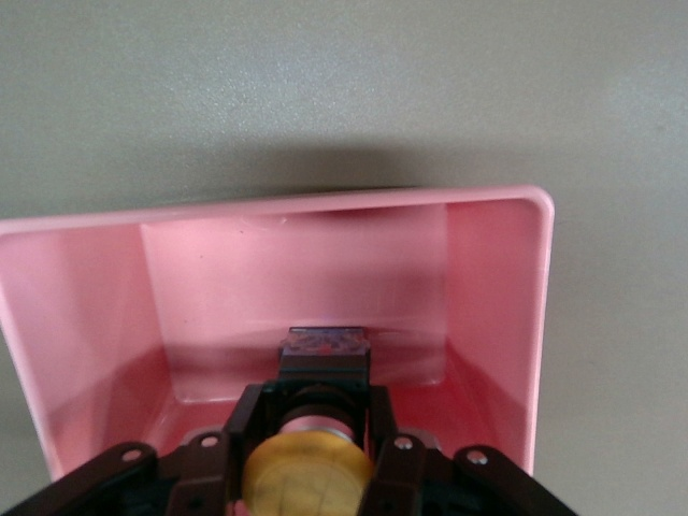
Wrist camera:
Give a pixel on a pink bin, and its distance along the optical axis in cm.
(281, 206), 12 cm
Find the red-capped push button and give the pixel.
I can't spot any red-capped push button.
